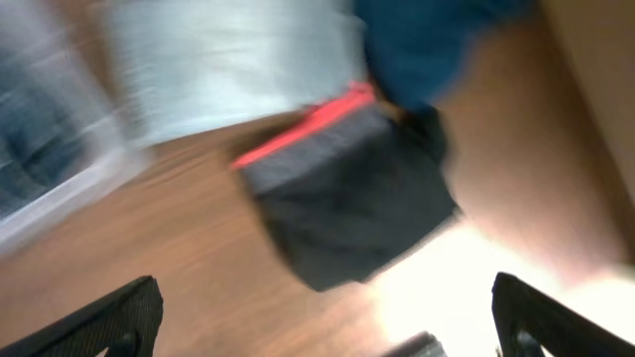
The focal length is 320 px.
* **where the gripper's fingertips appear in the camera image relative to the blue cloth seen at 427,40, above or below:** below
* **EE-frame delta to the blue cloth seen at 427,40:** right: 14 cm, up: 6 cm, forward: 36 cm
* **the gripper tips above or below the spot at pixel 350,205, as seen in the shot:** below
